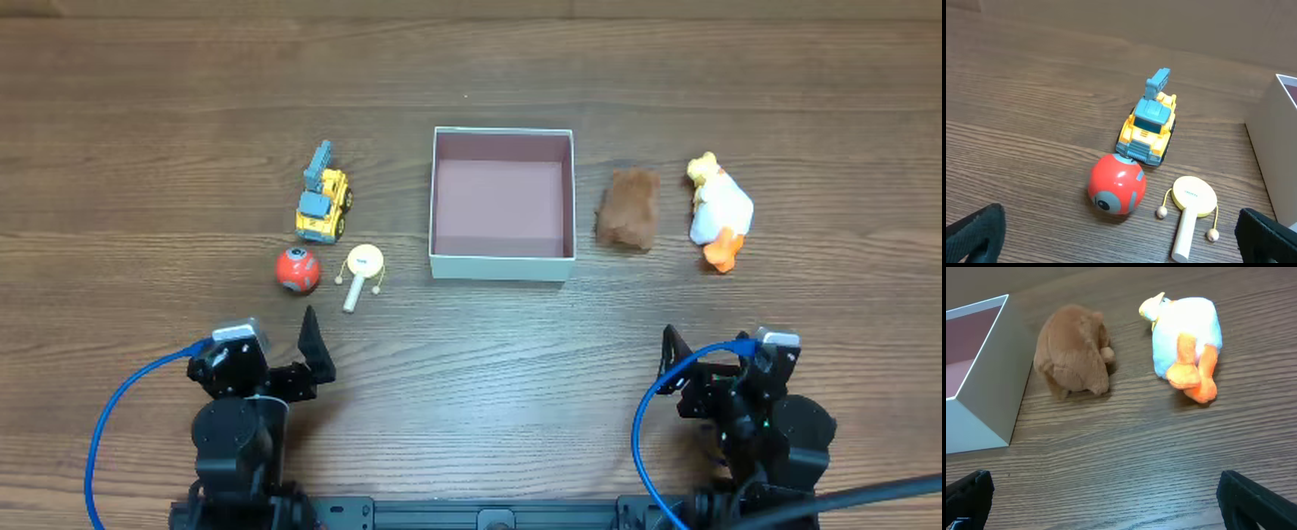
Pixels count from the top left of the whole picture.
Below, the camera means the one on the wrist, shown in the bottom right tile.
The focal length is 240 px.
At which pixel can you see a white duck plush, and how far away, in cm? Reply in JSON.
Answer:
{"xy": [1186, 336], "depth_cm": 22.4}

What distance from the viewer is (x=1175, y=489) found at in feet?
0.675

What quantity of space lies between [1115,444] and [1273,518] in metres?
0.181

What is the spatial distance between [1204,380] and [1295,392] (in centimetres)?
9.0

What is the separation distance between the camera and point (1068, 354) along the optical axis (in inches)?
9.90

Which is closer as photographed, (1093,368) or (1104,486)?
(1104,486)

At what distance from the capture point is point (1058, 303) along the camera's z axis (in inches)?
18.28

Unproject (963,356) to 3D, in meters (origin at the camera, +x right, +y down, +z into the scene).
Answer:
(-0.277, -0.074, 0.391)

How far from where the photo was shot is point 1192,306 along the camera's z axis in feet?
0.766

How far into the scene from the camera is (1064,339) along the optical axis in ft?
0.837

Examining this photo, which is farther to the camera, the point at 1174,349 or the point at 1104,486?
the point at 1174,349

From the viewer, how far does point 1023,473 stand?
240mm

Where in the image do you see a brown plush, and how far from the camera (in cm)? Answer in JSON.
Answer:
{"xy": [1073, 355], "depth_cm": 25.2}

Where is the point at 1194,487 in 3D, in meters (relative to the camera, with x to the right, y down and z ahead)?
(0.061, 0.074, 0.204)

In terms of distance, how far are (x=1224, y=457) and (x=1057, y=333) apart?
0.208 m

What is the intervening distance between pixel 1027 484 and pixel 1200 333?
22.4 centimetres

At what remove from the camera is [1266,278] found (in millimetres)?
374

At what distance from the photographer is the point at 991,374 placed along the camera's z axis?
0.249m
